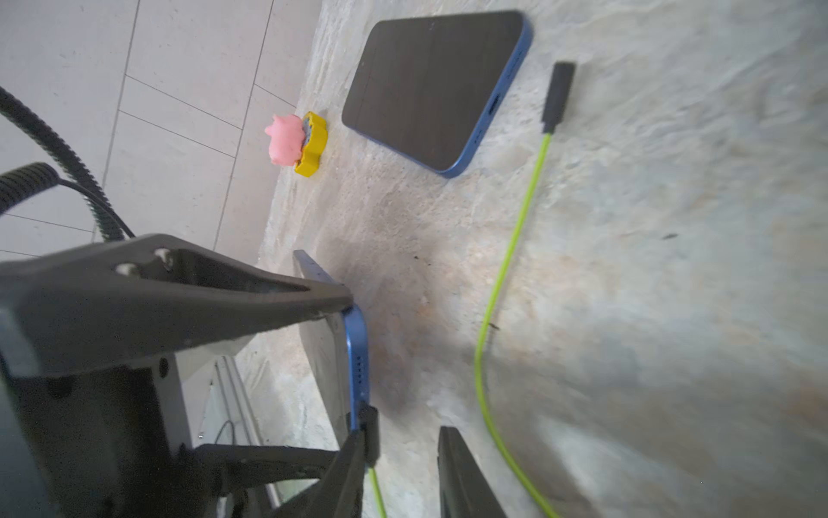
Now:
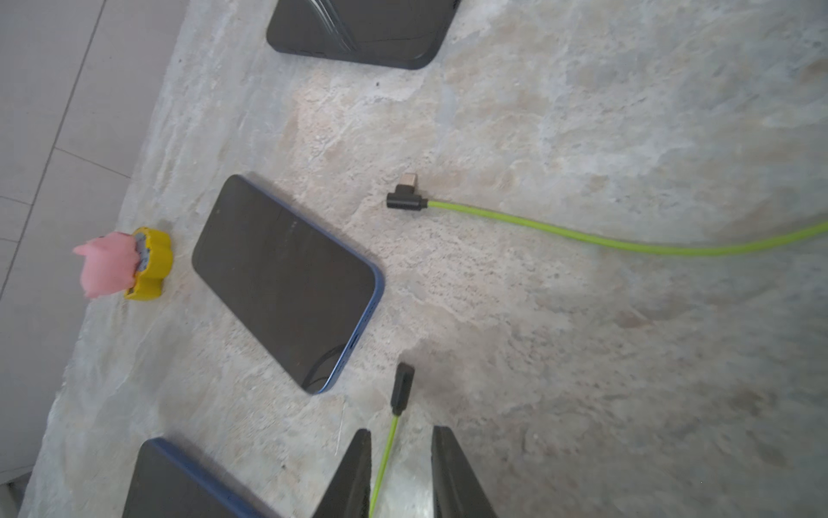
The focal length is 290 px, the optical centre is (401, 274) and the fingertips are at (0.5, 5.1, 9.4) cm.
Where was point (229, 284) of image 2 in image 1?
[372, 117]
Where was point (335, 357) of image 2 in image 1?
[471, 127]
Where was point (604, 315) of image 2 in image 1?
out of view
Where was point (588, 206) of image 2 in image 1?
out of view
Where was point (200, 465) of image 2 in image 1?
[345, 280]
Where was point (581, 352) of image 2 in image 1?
out of view
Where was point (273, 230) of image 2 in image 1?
[412, 43]
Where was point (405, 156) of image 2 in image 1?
out of view
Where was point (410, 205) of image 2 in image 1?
out of view
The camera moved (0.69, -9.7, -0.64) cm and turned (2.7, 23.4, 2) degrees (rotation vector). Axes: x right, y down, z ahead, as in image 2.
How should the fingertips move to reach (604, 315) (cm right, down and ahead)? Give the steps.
Same point in image 1: out of view, so can't triangulate
Depth by eye ≈ 10.7 cm
Right of the camera = (x − centre x) × depth ÷ focal length = (604 − 401) × 10.7 ÷ 290 = 7.5 cm
Down from the camera = (y − centre y) × depth ÷ focal length = (315 − 274) × 10.7 ÷ 290 = 1.5 cm
Offset = (right, down, depth) − fingertips = (7.5, 1.5, 10.7) − (0.5, 5.1, 9.4) = (7.0, -3.6, 1.3) cm
If I closed now, would that point be between the fingertips? no
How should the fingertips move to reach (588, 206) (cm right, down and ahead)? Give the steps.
Same point in image 1: out of view, so can't triangulate
Depth by eye ≈ 11.6 cm
Right of the camera ≈ 7.5 cm
Down from the camera ≈ -2.5 cm
Offset = (right, down, depth) − fingertips = (7.5, -2.5, 11.6) − (0.5, 5.1, 9.4) = (7.0, -7.6, 2.2) cm
If I closed now, would that point be between the fingertips? no
